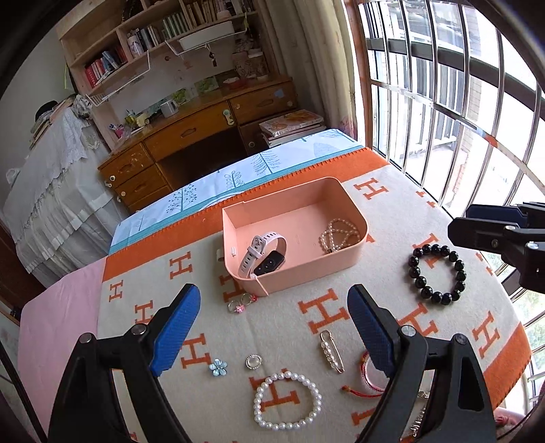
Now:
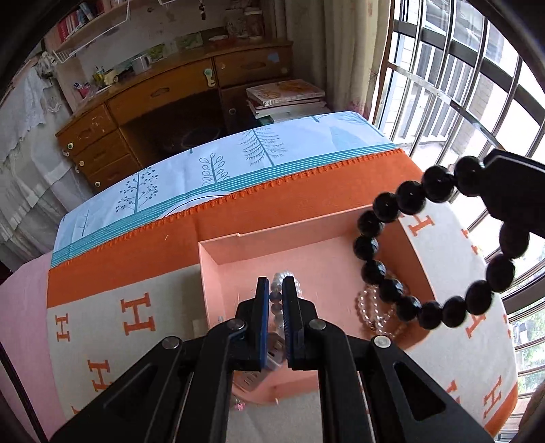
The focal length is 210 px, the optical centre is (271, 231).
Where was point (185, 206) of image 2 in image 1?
[216, 202]
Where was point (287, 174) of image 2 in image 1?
[280, 177]
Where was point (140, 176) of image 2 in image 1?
[183, 190]
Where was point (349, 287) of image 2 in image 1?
[315, 231]
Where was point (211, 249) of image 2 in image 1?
[229, 213]
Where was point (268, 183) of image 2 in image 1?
[267, 183]
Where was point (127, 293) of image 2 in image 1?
[173, 255]
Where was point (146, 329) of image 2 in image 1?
[186, 272]
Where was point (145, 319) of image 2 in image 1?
[186, 266]
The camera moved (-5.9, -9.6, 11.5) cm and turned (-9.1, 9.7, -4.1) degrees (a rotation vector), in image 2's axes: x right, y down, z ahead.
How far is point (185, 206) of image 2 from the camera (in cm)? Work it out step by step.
In image 1: (216, 202)
Lens distortion: too large to triangulate
Depth by eye ≈ 25.0 cm
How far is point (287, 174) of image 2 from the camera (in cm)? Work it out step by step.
In image 1: (280, 177)
Lens distortion: small
With the camera's turn undone = (280, 177) rotated by (9.1, -9.7, 4.1) degrees = (249, 139)
Disparity in x = 249 - 287 = -38 px
Pixels from centre = 249 - 271 = -22 px
Depth = (focal length · move right - pixels from centre · move ahead) / disparity = (210 · (-5.9) - (-22) · 11.5) / (-38) = (-1239 - (-253)) / (-38) = -986 / (-38) = 25.9 cm
